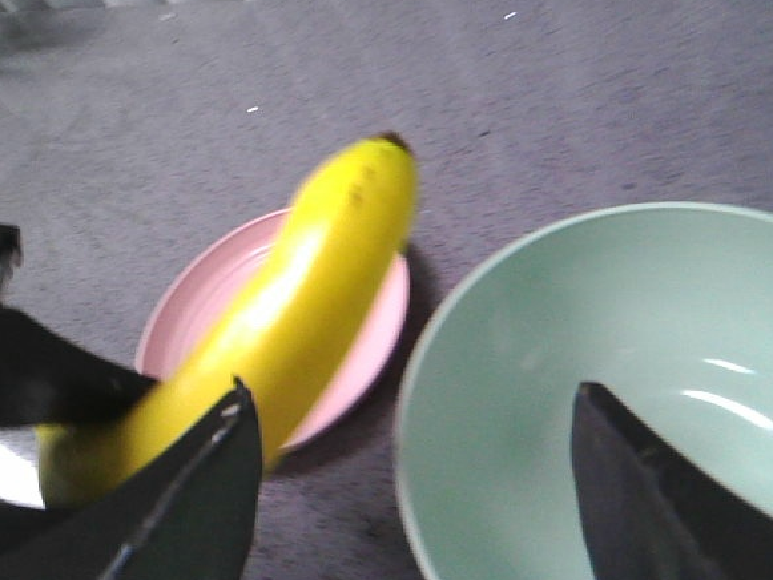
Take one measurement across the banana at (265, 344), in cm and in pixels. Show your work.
Real size ≈ 12.1 cm
Opposite edges: (105, 493), (414, 206)
Size in the image = √((414 − 105)² + (493 − 206)²) = 422 px
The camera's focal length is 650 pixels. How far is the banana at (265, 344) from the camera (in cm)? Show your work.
Distance = focal length × real size / size in the image = 650 × 12.1 / 422 = 18.6 cm
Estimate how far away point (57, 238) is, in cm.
64.0
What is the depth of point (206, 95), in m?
0.723
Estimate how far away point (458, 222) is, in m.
0.455
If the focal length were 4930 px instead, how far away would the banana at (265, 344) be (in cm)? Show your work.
Distance = focal length × real size / size in the image = 4930 × 12.1 / 422 = 141.4 cm
